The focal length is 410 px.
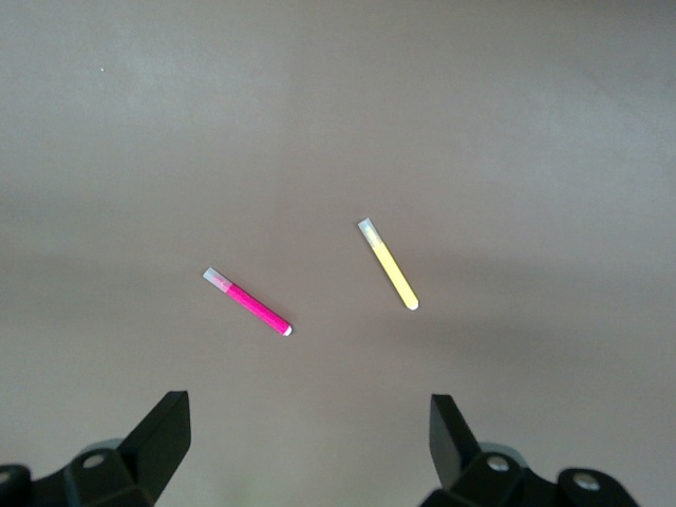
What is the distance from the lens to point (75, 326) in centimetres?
53.6

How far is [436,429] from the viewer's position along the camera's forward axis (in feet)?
0.456

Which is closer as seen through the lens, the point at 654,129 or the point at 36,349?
the point at 654,129

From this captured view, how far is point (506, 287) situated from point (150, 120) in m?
0.477

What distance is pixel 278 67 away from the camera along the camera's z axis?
0.457m

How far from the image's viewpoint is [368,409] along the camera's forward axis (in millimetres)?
561

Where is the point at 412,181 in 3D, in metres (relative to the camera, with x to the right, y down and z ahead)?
(0.085, -0.088, 0.487)

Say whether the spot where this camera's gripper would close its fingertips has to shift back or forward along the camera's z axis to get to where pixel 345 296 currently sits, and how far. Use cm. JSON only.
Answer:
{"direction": "forward", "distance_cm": 35.8}

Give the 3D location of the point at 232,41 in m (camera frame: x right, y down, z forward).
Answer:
(-0.120, -0.237, 0.451)

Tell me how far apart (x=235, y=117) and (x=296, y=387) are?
1.160 feet

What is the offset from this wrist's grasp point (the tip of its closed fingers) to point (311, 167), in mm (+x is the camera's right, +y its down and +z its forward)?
(-24, -164, 320)

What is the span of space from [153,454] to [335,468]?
528mm

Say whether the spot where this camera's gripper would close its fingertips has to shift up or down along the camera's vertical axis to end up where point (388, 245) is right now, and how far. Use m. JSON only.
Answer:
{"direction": "up", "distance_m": 0.072}

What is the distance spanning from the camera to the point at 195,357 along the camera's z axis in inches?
21.45

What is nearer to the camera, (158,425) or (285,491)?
(158,425)

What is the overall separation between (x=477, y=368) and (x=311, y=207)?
0.306 metres

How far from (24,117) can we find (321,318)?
1.395ft

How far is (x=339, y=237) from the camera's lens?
0.504 meters

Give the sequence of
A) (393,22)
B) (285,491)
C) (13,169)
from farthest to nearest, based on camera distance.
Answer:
(285,491) → (13,169) → (393,22)

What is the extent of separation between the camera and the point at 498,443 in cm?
57.1

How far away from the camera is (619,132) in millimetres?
472

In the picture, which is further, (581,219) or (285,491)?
(285,491)

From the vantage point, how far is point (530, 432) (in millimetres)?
566

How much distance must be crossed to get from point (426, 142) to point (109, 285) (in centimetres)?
43.5

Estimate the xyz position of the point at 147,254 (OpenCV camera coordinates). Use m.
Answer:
(-0.243, -0.001, 0.511)

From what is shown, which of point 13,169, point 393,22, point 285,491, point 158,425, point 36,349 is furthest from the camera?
point 285,491

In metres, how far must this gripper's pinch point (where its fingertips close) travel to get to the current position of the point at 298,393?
0.416
